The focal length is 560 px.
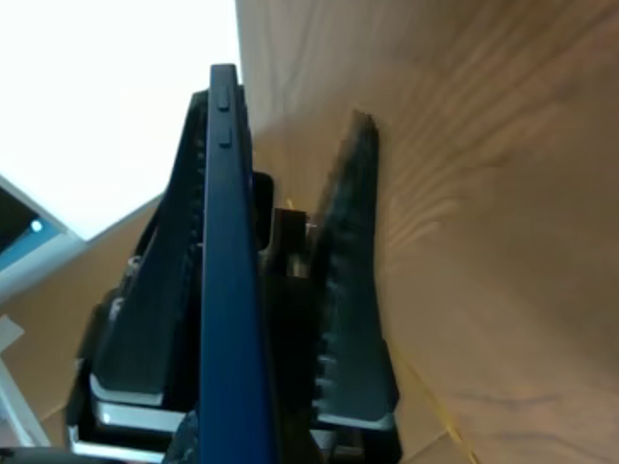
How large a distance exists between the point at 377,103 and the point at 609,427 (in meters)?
0.32

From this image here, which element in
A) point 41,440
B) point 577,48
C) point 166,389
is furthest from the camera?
point 41,440

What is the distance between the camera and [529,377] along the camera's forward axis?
554mm

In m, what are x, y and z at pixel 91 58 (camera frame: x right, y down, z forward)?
(-0.236, -0.187, 0.575)

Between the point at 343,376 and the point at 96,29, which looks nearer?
the point at 343,376

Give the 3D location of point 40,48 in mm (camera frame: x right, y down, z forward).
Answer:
(-265, -182, 517)

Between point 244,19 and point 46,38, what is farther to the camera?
point 244,19

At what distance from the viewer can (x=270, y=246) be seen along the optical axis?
9.00 inches

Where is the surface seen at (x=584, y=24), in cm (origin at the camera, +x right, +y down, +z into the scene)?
(12.3, -9.4, 27.7)

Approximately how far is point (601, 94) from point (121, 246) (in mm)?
796

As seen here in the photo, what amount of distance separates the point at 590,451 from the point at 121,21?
0.61m

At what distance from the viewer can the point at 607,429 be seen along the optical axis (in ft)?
1.57

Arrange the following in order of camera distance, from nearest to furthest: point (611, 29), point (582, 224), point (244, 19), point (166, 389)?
point (166, 389)
point (611, 29)
point (582, 224)
point (244, 19)

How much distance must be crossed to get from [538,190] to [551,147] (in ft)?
0.13

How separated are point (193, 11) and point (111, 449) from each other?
1.861 ft

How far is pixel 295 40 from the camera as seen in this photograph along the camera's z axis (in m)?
0.56

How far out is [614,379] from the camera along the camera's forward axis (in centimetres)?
42.9

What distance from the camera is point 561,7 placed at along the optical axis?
28.1cm

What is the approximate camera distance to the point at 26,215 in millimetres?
872

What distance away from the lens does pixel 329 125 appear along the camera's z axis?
624 millimetres

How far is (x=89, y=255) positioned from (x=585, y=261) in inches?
30.75

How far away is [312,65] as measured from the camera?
56.4 cm

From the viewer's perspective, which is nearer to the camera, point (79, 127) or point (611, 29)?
point (611, 29)
